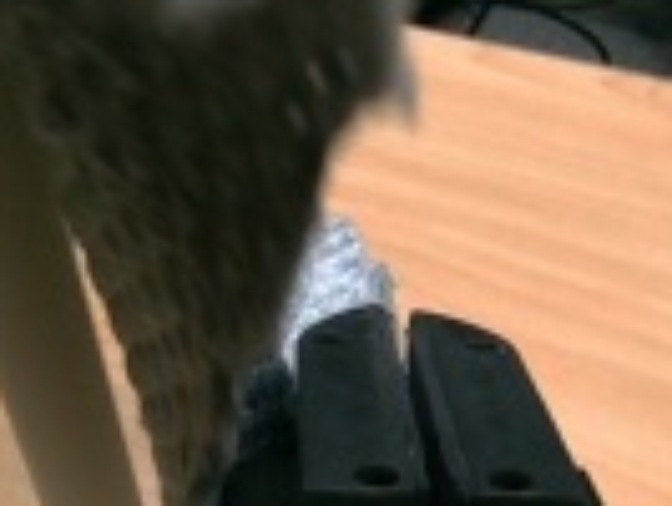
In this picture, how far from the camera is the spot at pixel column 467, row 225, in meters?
0.308 m
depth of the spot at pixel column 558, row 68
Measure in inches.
14.7 in
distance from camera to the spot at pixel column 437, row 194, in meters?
0.321 m
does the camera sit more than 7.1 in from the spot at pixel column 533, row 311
Yes
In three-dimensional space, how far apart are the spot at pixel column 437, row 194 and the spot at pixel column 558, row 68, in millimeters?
82 mm
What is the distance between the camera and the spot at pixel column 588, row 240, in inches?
11.8 in
